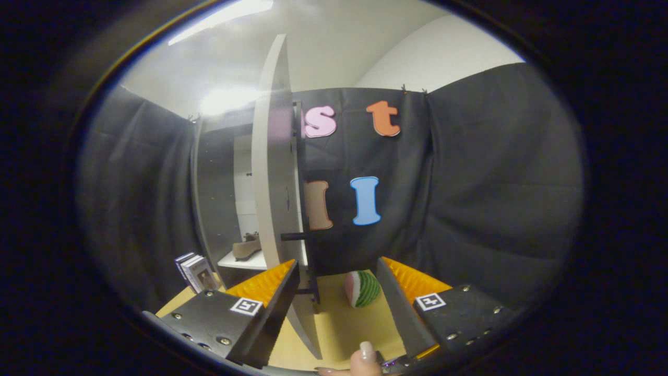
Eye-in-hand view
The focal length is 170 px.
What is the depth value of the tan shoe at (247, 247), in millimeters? 553 millimetres
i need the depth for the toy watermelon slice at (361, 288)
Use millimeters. 658 millimetres
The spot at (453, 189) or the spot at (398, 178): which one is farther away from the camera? the spot at (398, 178)
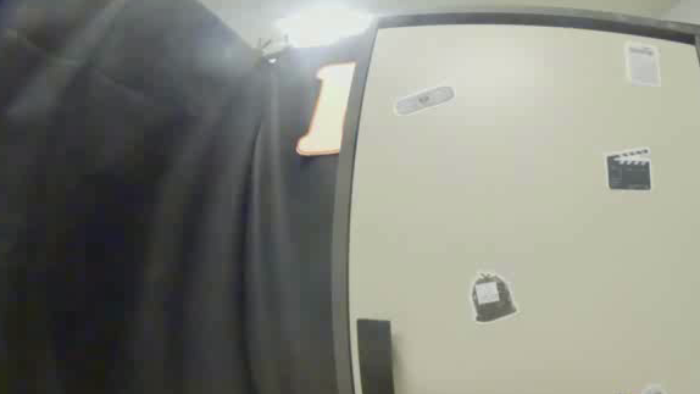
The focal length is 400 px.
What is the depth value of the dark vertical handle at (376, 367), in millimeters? 325 millimetres
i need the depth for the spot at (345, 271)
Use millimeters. 375 millimetres
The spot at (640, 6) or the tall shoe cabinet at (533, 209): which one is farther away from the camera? the spot at (640, 6)
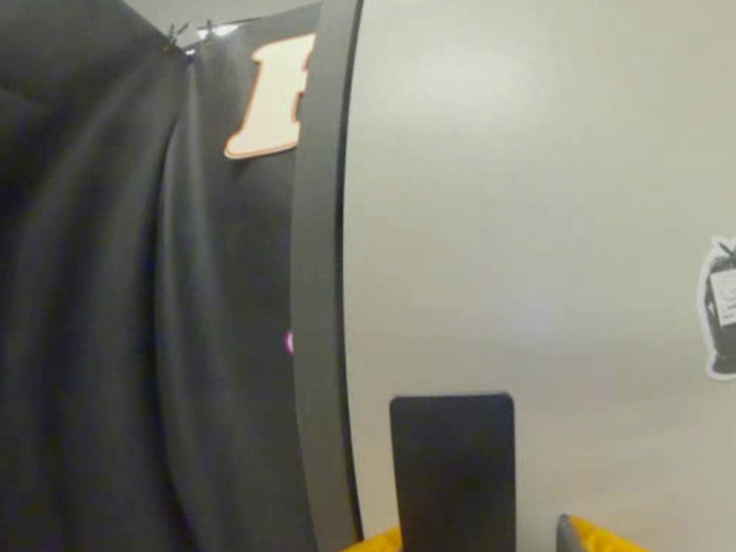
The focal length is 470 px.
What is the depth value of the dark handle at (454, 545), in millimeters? 102 millimetres
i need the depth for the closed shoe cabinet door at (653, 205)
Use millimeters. 130 millimetres
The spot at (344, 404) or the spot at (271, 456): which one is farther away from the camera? the spot at (271, 456)
